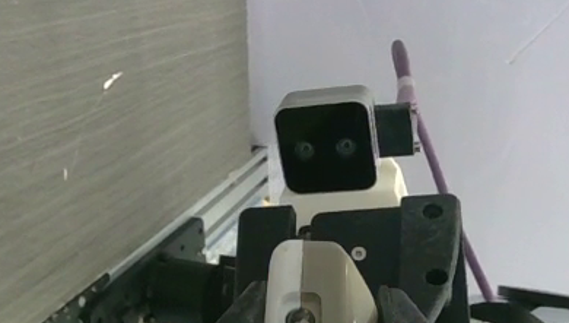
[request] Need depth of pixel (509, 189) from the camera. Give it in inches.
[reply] 30.4
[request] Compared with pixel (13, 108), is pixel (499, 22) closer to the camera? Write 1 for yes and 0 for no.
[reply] 0
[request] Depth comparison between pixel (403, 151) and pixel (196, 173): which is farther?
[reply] pixel (196, 173)
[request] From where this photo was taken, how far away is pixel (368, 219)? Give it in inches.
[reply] 9.6
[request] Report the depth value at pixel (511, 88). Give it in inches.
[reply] 28.9
